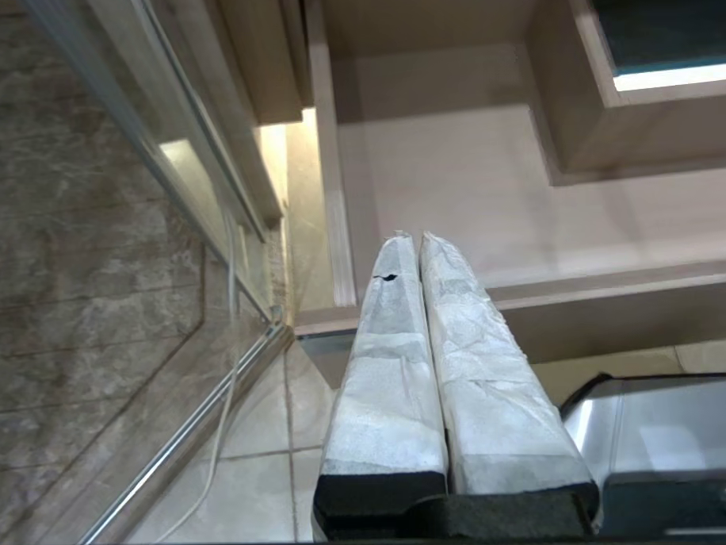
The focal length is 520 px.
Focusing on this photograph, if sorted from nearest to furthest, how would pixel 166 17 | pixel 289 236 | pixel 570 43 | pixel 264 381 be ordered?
pixel 166 17 < pixel 570 43 < pixel 264 381 < pixel 289 236

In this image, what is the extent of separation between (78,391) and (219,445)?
207mm

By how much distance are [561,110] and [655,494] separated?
393mm

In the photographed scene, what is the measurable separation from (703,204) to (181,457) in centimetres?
70.0

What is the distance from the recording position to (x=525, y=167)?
0.572 metres

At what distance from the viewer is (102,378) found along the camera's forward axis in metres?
0.704

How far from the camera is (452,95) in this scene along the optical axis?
0.608 metres

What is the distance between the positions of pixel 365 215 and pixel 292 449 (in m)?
0.348

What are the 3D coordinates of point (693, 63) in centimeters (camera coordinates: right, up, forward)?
(43.1, 27.2, 66.0)

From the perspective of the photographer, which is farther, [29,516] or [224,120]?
[29,516]

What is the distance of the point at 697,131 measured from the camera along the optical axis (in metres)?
0.522

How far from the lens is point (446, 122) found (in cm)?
59.4

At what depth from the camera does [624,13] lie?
69.1cm

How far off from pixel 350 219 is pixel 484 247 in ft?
0.476

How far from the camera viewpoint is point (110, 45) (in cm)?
30.8

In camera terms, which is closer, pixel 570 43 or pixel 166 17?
pixel 166 17

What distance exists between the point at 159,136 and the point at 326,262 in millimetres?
443

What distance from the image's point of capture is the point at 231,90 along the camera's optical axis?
52.7 centimetres

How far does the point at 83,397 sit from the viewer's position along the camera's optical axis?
695mm

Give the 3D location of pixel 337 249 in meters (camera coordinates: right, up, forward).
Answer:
(-0.022, 0.018, 0.404)

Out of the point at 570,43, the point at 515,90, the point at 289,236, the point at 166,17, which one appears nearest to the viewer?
the point at 166,17

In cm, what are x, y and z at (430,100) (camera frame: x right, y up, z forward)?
(7.8, 20.3, 60.6)

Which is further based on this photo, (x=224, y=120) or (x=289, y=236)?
(x=289, y=236)
